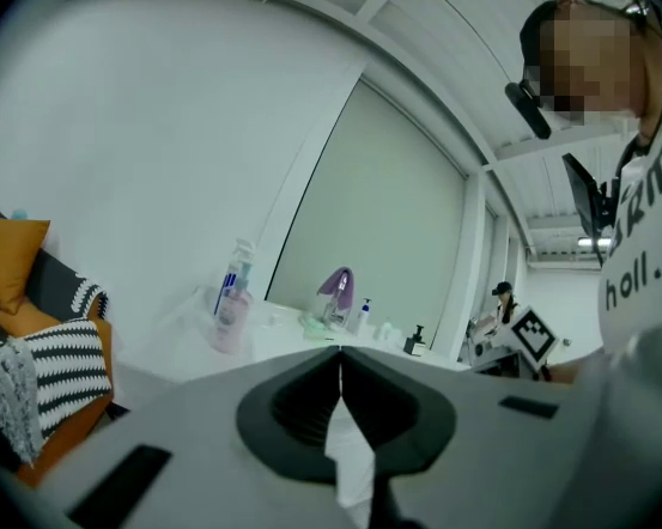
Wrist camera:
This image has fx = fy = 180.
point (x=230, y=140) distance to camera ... 60.2 cm
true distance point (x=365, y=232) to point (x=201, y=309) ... 91.6 cm
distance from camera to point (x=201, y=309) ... 45.1 cm
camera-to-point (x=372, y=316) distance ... 114.0 cm
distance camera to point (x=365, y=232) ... 108.4 cm
